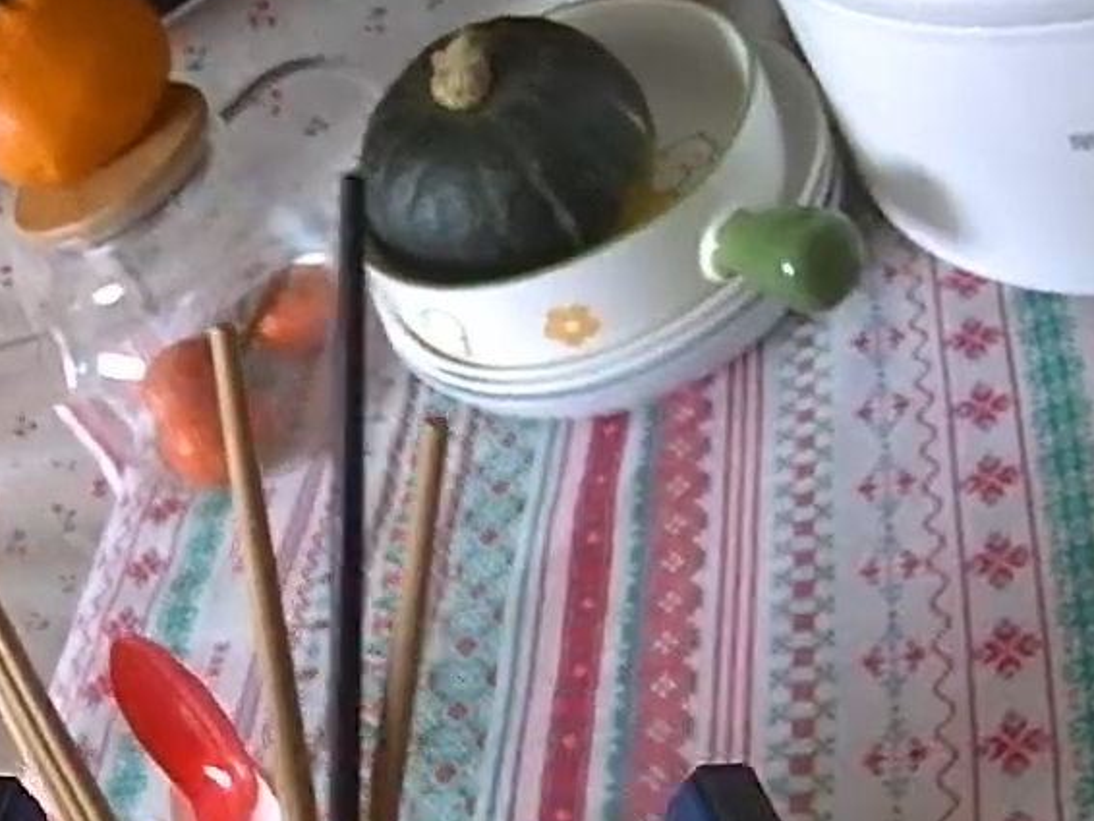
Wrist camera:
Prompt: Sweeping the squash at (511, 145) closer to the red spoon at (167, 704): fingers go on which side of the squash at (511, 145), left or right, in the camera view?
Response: right

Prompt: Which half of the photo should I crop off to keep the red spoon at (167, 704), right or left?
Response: right

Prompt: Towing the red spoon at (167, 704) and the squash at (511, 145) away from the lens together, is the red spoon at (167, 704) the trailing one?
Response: yes

